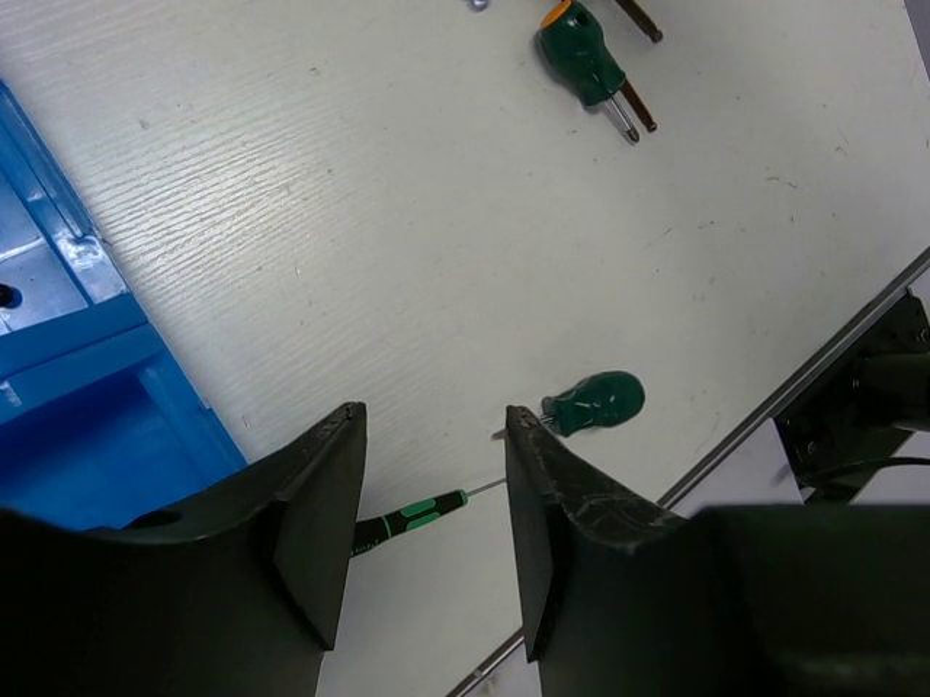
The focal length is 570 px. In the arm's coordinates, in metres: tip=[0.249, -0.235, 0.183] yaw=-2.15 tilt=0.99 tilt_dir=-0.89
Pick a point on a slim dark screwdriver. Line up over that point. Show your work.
Slim dark screwdriver: pixel (407, 516)
Where the gripper would land: (311, 395)
Offset right in the image ≈ 0.053 m
Offset up in the image ≈ -0.068 m
Image right, in the arm's axes = (cos(yaw), sin(yaw)) = (cos(-2.15), sin(-2.15)) = (-0.547, -0.837)
Image up, in the arm's axes = (-sin(yaw), cos(yaw)) = (0.837, -0.547)
Move = offset right × image right + offset up × image up = 0.053 × (-0.547, -0.837) + (-0.068) × (0.837, -0.547) = (-0.086, -0.007) m
New position = tip + move = (0.249, -0.235) + (-0.086, -0.007) = (0.163, -0.242) m
Length of the move = √((-0.086)² + (-0.007)²) = 0.086 m
Lined up before moving (within 0.02 m)? 0.086 ≥ 0.02, so no
